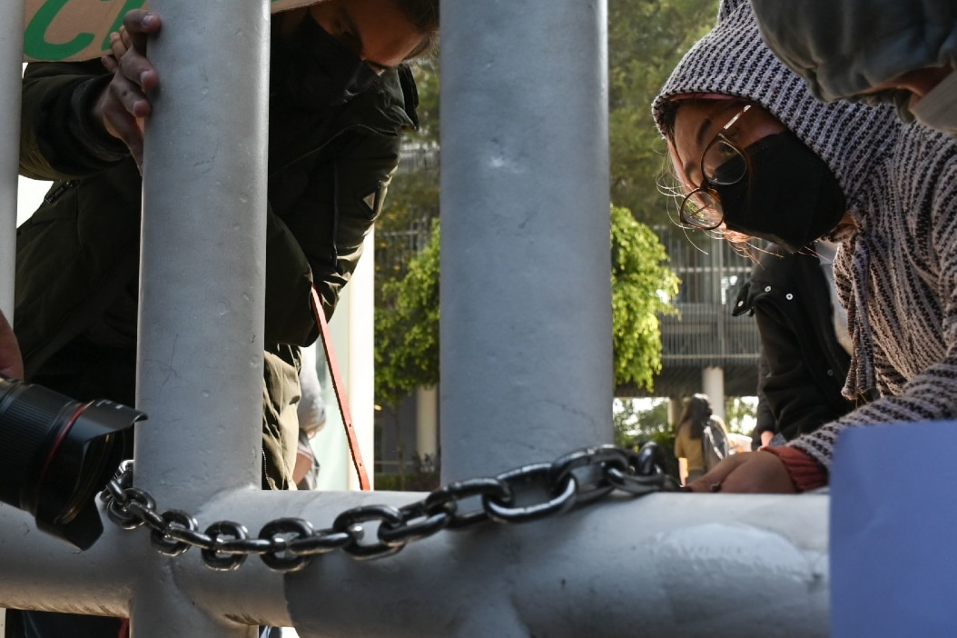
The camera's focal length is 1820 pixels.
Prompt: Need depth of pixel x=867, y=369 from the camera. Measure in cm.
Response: 218 centimetres

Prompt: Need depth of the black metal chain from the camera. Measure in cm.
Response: 126 centimetres

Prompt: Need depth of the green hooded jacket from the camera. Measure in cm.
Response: 206 centimetres

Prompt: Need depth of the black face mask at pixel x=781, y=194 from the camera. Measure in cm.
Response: 211 centimetres

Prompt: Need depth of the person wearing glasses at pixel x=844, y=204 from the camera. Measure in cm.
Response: 210 centimetres

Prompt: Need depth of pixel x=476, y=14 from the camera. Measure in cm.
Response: 129 centimetres

